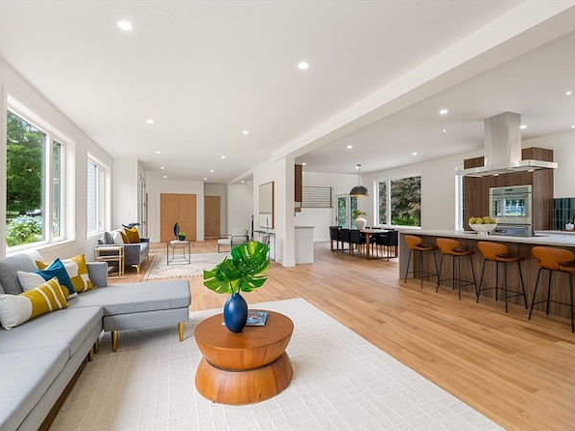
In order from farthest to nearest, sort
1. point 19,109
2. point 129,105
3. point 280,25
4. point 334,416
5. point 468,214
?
point 468,214
point 129,105
point 19,109
point 280,25
point 334,416

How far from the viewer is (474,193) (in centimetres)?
670

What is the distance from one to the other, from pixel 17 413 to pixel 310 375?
1708 mm

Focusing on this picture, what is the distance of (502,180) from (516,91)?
293 centimetres

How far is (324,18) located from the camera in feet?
7.47

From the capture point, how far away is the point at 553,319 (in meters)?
3.48

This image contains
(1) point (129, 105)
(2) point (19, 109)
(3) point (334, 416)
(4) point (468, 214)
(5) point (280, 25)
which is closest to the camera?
(3) point (334, 416)

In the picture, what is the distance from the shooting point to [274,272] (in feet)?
20.3

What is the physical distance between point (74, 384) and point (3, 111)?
106 inches

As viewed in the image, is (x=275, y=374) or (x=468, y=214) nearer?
(x=275, y=374)

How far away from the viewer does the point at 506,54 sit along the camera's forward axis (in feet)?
8.09

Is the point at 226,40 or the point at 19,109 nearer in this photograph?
the point at 226,40

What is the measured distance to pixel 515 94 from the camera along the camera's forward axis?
3860mm

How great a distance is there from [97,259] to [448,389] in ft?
19.7

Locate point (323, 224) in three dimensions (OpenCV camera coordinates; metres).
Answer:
(1.45, 0.37, 12.31)

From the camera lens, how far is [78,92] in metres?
3.67

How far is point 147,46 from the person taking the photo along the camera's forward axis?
2645 mm

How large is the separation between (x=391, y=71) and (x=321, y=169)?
7215 millimetres

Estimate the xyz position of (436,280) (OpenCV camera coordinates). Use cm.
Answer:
(260, 114, 528)

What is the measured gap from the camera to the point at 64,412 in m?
1.85

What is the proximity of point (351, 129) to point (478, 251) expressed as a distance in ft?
8.75

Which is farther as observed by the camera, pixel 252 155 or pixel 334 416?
pixel 252 155

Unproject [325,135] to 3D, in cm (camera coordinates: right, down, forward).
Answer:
(62, -131, 495)
